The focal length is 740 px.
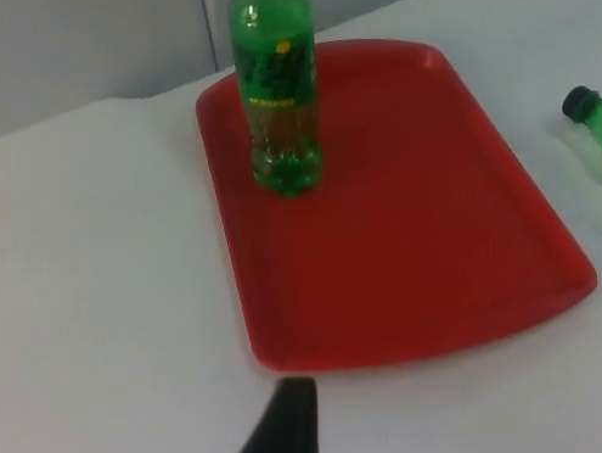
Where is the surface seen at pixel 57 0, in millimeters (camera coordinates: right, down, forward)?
(-222, -206, 688)

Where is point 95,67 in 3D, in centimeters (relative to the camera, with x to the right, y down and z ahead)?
(-20.5, -15.8, 74.9)

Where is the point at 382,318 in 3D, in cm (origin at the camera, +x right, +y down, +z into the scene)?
(5.9, 6.7, 54.3)

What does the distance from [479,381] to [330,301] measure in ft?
0.402

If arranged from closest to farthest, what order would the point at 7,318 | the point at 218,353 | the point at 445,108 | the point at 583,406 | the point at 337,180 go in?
the point at 583,406 < the point at 218,353 < the point at 7,318 < the point at 337,180 < the point at 445,108

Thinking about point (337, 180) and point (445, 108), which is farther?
point (445, 108)

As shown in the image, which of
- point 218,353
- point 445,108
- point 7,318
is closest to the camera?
point 218,353

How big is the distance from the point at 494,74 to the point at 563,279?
0.275 m

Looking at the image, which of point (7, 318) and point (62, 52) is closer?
point (7, 318)

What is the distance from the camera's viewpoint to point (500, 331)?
0.517 metres

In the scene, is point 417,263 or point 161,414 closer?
point 161,414

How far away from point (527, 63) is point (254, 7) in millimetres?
355

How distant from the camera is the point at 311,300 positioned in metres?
0.560

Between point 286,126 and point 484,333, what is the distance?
0.718ft

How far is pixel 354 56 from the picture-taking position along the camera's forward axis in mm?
751

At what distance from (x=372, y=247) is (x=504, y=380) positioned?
14.8 cm

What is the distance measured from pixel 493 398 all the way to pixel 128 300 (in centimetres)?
27.8

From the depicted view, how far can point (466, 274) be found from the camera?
22.27 inches

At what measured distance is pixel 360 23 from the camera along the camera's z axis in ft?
2.774

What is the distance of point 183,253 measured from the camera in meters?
0.607

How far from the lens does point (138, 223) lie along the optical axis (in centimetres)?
63.7

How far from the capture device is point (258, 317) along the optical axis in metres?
0.544

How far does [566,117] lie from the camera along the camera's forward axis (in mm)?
696
